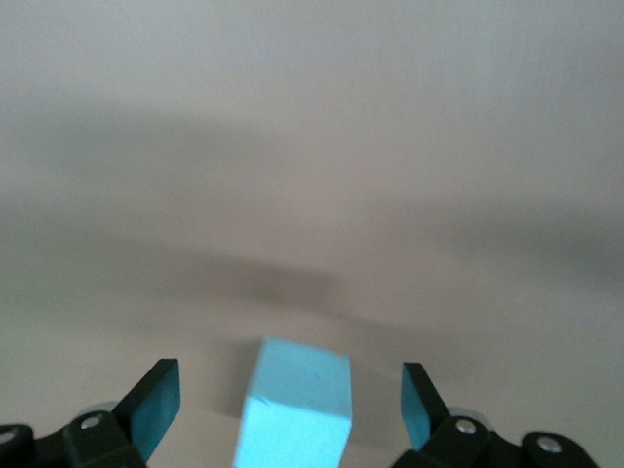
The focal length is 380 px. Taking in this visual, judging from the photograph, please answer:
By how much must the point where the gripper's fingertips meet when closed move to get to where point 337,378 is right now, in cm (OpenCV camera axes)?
(2.3, 1.8, 5.2)

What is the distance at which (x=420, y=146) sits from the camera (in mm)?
208

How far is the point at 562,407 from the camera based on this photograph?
0.259 meters

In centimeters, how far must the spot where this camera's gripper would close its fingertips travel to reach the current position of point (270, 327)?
9.0

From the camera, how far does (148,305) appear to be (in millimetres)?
254

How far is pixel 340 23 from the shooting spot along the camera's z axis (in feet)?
0.625

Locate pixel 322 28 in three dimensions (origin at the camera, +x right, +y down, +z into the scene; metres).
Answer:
(0.004, -0.107, 0.192)

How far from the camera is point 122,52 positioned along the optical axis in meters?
0.203

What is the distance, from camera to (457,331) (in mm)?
245

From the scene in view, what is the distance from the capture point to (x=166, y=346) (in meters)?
0.264

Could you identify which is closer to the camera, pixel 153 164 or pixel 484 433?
pixel 484 433

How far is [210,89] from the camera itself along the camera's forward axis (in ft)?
0.676

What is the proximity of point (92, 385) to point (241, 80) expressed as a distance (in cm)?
24.9

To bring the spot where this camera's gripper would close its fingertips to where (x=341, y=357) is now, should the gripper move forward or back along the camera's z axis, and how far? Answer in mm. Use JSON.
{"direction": "forward", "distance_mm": 84}

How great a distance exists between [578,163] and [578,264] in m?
0.061

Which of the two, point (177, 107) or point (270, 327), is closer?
point (177, 107)

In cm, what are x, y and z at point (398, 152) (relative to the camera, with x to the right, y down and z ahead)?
(4.6, -4.8, 21.0)

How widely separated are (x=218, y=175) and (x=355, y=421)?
0.199m

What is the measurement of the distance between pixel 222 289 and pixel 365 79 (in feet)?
0.499

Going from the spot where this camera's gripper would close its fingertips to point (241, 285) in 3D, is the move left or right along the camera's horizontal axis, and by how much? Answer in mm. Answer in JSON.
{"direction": "left", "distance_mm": 37}

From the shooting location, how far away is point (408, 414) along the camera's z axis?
14.1cm

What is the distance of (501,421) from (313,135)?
23.8cm

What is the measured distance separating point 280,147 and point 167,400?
0.139m

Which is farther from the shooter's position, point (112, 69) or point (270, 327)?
point (270, 327)

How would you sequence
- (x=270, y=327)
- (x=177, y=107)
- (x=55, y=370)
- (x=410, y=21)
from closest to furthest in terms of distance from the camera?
1. (x=410, y=21)
2. (x=177, y=107)
3. (x=270, y=327)
4. (x=55, y=370)

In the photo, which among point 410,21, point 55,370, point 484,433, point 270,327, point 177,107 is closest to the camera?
point 484,433

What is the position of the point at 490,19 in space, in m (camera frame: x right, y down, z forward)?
(0.087, -0.108, 0.185)
